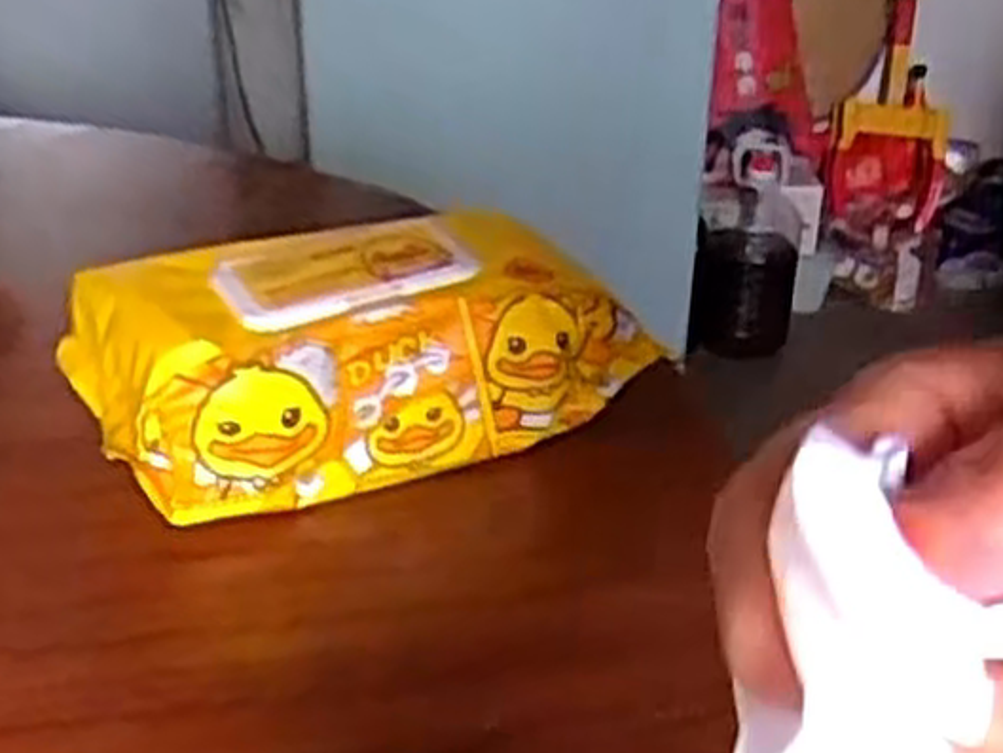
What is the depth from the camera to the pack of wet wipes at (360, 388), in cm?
57.0
